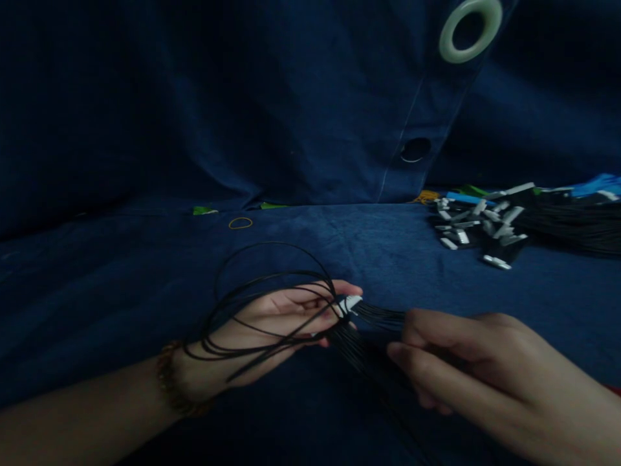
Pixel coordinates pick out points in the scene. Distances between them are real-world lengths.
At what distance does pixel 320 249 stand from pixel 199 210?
0.933ft

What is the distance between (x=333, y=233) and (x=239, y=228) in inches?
6.68

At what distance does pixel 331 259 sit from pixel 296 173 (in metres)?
0.215

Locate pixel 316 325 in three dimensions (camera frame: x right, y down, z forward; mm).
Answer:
(4, 86, 141)

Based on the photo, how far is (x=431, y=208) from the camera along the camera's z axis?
0.431m

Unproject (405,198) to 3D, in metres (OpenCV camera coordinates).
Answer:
(0.191, -0.093, 0.419)

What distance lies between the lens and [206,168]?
0.391m

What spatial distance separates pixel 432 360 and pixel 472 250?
265mm

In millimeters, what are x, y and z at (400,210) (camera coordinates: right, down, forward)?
(180, -60, 419)

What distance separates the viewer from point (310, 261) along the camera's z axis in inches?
11.56

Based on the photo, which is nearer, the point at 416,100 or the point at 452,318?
the point at 452,318

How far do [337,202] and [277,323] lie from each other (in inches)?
13.29

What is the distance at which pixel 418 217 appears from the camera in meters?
0.400

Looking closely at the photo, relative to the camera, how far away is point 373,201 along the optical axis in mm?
422

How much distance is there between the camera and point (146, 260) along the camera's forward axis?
0.293 m

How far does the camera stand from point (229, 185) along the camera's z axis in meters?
0.410

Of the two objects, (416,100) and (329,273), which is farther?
(416,100)

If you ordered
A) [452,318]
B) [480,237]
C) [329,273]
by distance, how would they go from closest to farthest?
[452,318] < [329,273] < [480,237]

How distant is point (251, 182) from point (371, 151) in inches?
9.15

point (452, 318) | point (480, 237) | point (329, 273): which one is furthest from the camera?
point (480, 237)

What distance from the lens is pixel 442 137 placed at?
0.353m

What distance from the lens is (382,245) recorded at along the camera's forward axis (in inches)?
12.68

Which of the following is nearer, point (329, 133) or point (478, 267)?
point (478, 267)
